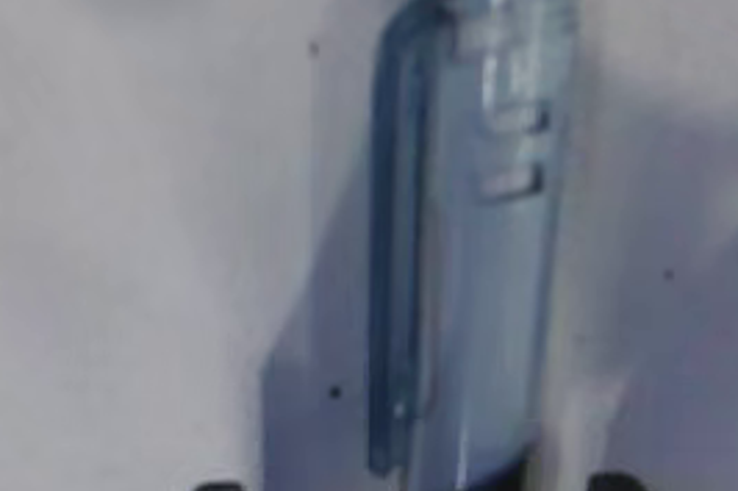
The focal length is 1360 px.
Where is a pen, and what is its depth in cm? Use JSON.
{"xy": [478, 51], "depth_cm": 10.2}
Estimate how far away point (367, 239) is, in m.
0.117
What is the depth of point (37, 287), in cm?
12.4
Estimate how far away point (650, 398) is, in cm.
11.9
